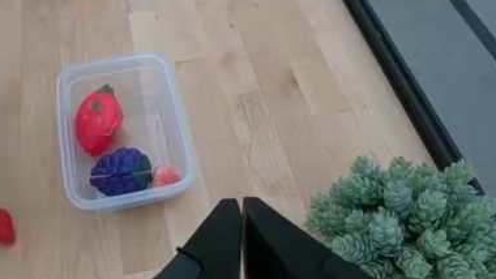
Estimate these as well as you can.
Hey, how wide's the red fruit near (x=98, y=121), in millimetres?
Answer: roughly 54 mm
